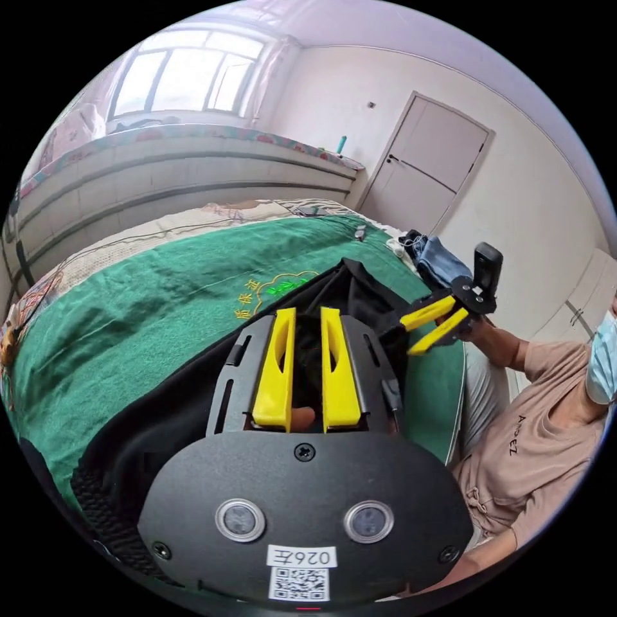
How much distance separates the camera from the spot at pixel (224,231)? 0.45 m
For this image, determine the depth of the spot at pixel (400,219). 2.21 m
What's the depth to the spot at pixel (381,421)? 0.06 m
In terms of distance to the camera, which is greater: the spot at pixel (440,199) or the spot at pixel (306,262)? The spot at pixel (440,199)
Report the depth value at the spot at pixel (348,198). 2.44 m
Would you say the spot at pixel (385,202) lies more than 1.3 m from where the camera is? Yes
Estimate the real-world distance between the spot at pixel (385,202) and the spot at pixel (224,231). 2.58 m
